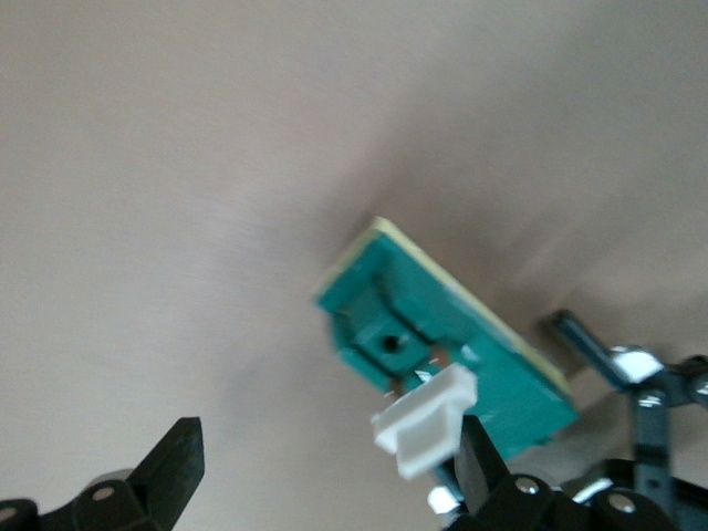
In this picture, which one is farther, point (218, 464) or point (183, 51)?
point (218, 464)

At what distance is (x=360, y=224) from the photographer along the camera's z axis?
190 millimetres

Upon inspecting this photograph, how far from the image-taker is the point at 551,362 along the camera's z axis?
0.206 meters

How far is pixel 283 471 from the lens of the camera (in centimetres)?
25.5

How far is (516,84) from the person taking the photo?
0.162 meters

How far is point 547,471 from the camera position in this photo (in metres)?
0.231

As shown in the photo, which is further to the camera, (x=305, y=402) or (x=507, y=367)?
(x=305, y=402)

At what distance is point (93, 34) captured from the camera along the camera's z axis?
17.3 centimetres

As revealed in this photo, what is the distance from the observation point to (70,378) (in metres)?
0.246

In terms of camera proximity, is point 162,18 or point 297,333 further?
point 297,333

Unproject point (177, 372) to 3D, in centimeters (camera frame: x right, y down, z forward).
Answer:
(-9.9, 5.8, 23.5)

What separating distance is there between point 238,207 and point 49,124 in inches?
3.61

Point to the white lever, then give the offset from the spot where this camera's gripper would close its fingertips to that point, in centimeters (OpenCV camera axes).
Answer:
[426, 430], offset (3.4, -0.5, -2.0)

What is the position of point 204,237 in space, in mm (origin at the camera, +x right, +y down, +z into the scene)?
(-72, -14, 202)

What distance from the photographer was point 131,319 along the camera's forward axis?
0.225m

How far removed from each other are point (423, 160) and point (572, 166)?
0.060 m

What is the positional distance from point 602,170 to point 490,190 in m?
0.044

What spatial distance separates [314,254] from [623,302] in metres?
0.141
